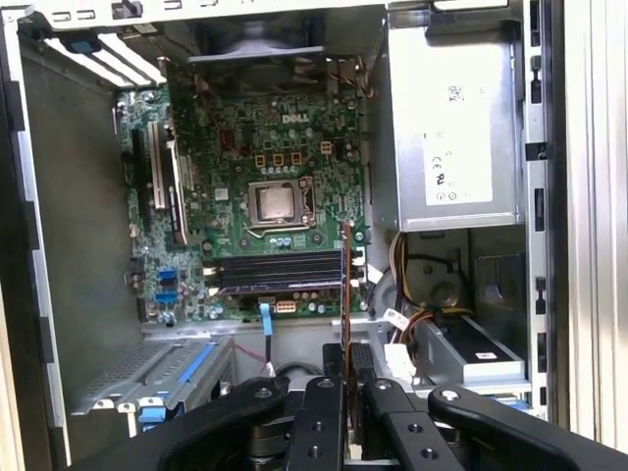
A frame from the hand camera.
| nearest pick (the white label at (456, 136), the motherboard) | The white label |
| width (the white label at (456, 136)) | 4.3 centimetres |
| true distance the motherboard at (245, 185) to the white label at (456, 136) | 22.0 centimetres |
